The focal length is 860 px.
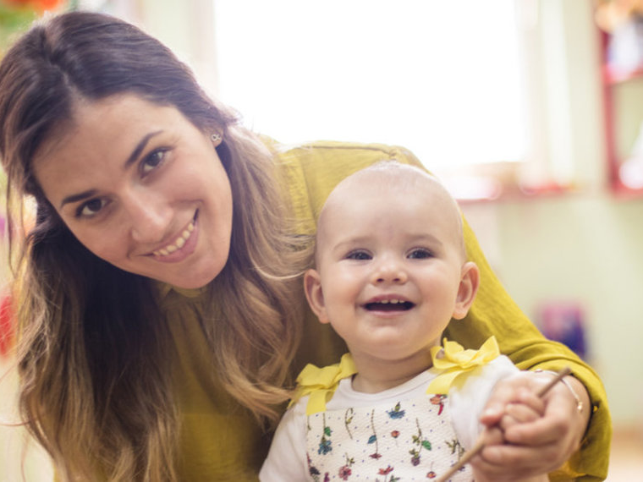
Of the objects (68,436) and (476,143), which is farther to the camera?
(476,143)

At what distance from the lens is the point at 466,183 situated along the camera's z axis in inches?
130

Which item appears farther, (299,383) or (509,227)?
(509,227)

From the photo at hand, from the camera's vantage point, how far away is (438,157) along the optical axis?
310 cm

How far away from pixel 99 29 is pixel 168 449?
41cm

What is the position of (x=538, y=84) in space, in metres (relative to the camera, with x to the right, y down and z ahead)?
(0.88, -0.63, 3.44)

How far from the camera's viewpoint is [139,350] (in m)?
0.91

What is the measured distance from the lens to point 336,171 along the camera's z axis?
36.4 inches

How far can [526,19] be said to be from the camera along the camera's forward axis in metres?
3.39

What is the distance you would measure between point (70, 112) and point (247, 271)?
24 cm

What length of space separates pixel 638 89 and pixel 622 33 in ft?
1.05

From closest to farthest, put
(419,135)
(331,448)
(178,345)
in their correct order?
(331,448) < (178,345) < (419,135)

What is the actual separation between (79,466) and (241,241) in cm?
28

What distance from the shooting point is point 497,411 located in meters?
0.64

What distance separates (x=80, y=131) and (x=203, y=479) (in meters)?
0.38

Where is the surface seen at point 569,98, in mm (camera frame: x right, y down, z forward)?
(1000, -574, 3419)

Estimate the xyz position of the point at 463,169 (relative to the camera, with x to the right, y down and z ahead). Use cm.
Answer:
(54, -27, 328)

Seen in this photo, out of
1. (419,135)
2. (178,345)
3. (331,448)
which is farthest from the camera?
(419,135)

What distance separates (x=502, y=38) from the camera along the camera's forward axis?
3381 millimetres

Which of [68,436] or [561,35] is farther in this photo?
[561,35]

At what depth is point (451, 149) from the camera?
10.2 feet

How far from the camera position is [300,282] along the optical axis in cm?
85

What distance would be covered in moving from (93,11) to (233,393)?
39cm
